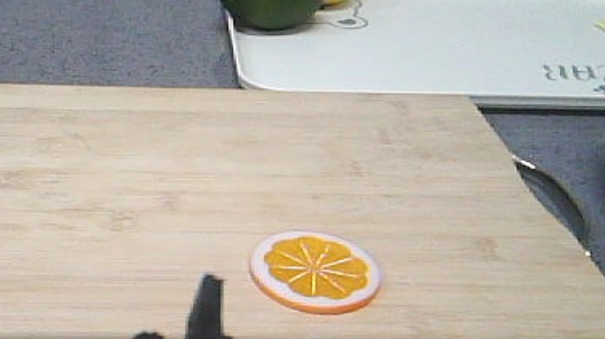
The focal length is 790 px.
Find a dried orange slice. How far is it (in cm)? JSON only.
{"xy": [312, 272], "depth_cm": 35.1}
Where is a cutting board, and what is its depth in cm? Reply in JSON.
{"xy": [69, 219], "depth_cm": 38.6}
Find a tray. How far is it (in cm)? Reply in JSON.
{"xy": [502, 42], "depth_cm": 65.0}
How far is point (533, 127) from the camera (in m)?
0.527
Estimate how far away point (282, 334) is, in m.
0.323
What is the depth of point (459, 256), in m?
0.373
